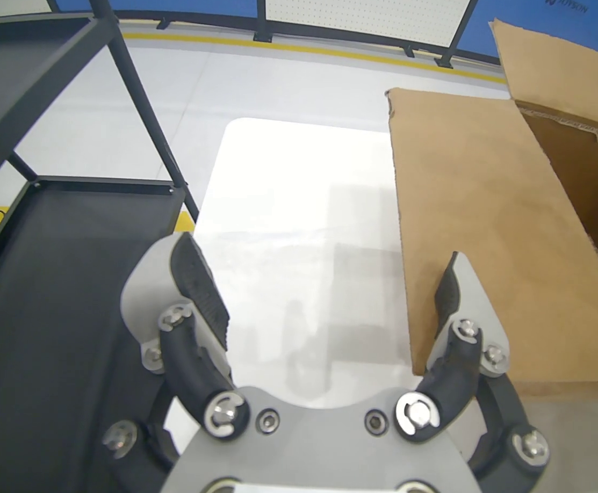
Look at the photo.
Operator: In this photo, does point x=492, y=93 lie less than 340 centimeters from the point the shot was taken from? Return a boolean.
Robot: True
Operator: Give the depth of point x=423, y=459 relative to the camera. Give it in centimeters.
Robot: 5.0
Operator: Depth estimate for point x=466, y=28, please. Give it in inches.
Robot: 68.3
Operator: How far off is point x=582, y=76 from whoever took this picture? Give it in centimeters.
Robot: 21.1
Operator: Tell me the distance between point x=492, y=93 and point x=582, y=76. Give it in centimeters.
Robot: 226.0
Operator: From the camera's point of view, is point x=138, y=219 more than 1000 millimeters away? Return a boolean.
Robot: False
